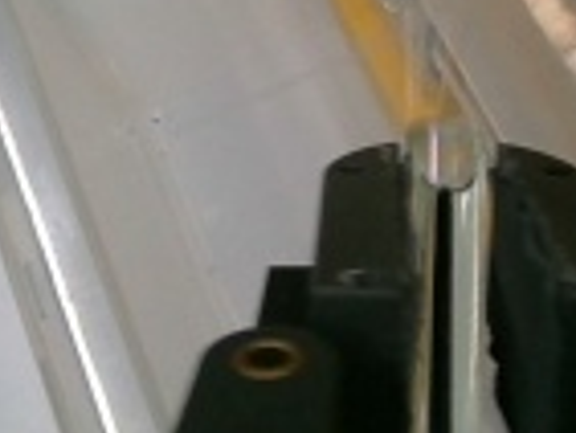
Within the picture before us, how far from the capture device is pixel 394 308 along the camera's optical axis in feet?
0.248

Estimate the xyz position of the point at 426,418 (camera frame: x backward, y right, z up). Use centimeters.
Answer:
(-8.6, 1.4, -1.9)

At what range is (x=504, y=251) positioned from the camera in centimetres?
8.8

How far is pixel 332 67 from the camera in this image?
12.84 inches

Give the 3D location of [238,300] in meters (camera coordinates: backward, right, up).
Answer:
(-0.302, -0.016, -0.027)

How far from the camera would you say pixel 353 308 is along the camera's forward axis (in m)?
0.076

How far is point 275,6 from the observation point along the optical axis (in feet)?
1.102

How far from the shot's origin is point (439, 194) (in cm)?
8.9

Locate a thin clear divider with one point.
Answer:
(553,46)

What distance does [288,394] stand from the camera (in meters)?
0.067

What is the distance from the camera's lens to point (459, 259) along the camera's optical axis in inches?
3.49
